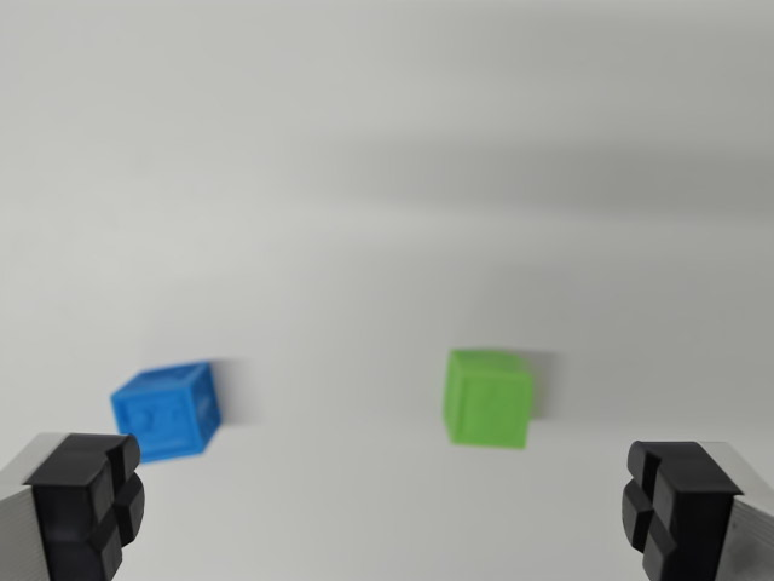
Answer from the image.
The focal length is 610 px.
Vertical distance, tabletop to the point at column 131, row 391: 0.055 m
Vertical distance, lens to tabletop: 0.457 m
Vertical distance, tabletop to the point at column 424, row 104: 0.000 m
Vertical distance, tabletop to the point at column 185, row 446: 0.055 m
